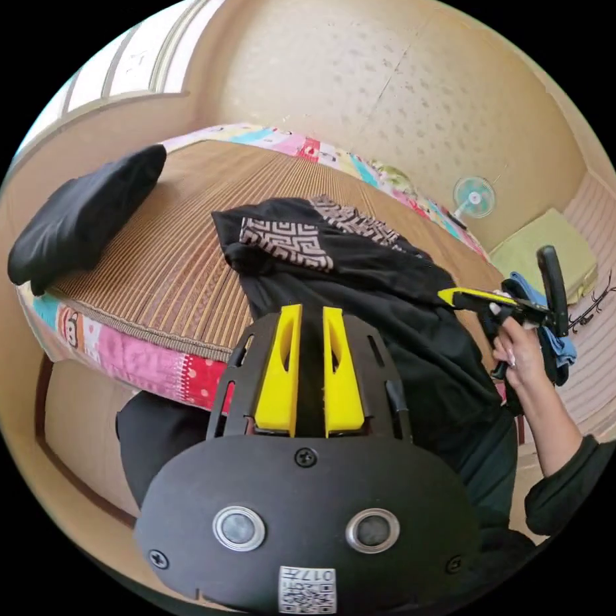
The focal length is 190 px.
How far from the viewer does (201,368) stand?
0.148 metres

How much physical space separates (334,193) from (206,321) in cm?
48.9

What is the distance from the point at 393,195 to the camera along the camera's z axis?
0.763m

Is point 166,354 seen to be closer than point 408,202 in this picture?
Yes

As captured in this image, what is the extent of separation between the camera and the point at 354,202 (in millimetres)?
482

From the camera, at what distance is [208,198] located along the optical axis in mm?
295

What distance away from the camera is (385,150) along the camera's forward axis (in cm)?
102.9

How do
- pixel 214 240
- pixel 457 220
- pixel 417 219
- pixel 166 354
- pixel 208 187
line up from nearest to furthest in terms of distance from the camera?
1. pixel 166 354
2. pixel 214 240
3. pixel 208 187
4. pixel 417 219
5. pixel 457 220

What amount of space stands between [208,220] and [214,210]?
34mm

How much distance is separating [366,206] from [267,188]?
0.293 m

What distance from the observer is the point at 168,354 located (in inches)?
5.64

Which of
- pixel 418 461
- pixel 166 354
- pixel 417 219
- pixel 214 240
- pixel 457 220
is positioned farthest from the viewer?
pixel 457 220

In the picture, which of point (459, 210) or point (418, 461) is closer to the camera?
point (418, 461)

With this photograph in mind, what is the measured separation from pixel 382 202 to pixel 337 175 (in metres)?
0.202

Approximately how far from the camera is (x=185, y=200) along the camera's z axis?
0.902ft

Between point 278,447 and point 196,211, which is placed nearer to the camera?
point 278,447

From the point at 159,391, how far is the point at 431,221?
113.2 cm

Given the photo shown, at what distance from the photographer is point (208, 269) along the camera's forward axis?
8.08 inches

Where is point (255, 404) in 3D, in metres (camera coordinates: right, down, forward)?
(-0.021, 0.038, 0.067)

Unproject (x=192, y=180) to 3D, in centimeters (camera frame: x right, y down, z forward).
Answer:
(-26.7, -29.0, 32.2)

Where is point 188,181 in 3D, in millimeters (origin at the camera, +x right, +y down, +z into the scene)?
(-274, -285, 316)

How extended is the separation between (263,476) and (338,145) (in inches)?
64.45

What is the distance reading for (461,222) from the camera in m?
1.088
